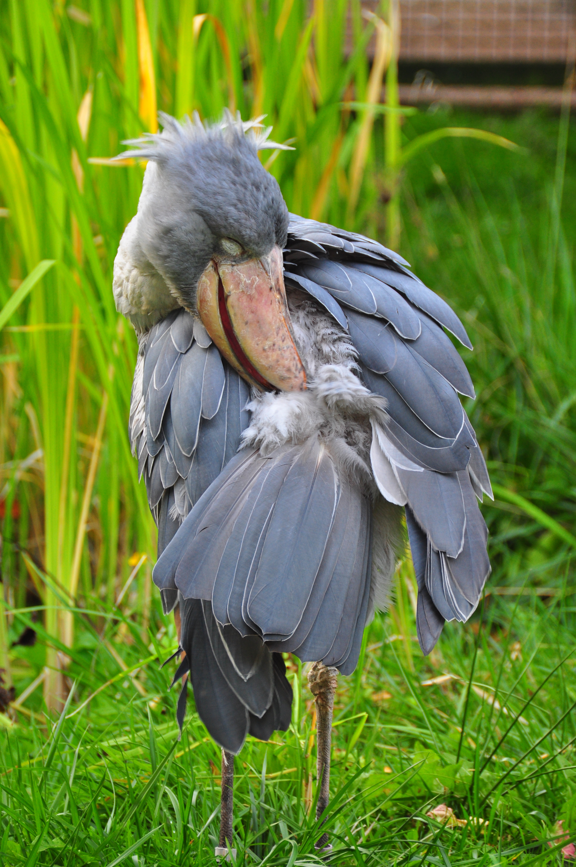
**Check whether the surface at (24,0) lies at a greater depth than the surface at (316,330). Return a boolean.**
true

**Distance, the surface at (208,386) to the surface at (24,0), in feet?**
3.1 ft

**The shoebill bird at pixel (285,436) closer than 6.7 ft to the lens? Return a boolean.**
true

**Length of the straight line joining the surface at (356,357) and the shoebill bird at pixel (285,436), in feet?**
0.5 ft

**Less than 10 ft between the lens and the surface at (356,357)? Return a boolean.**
true

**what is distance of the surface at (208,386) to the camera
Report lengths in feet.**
4.9 ft

